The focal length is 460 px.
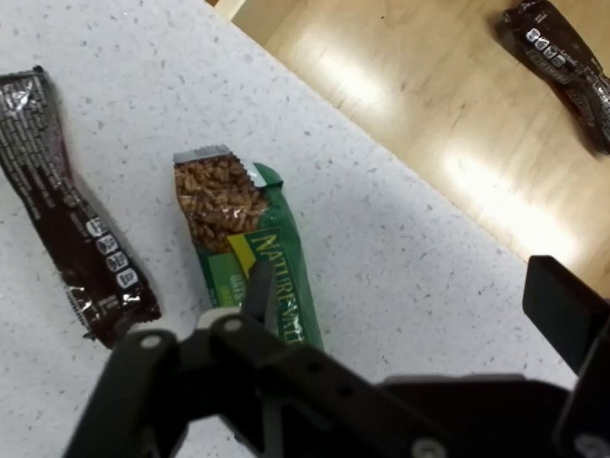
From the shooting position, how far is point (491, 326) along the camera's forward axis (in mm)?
219

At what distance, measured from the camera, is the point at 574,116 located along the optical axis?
34.9 centimetres

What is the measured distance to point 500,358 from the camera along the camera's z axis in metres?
0.22

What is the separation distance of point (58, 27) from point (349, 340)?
198 millimetres

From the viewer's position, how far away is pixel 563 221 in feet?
1.18

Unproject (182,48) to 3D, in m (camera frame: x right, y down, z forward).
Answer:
(-0.055, -0.082, 0.210)

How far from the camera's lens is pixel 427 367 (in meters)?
0.22

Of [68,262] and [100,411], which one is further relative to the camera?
[68,262]

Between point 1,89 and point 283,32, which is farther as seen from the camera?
point 283,32

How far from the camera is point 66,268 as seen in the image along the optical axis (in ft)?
0.66

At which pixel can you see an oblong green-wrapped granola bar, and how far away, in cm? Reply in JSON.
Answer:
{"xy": [239, 237], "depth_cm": 19.6}

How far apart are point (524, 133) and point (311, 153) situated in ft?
0.73

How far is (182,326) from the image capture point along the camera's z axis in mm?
227

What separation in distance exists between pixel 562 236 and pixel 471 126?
0.11 meters

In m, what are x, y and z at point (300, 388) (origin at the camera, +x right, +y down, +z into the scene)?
(-0.001, 0.029, 0.085)

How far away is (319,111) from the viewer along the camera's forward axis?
0.21m

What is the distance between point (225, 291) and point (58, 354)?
100mm

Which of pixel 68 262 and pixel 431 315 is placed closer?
pixel 68 262
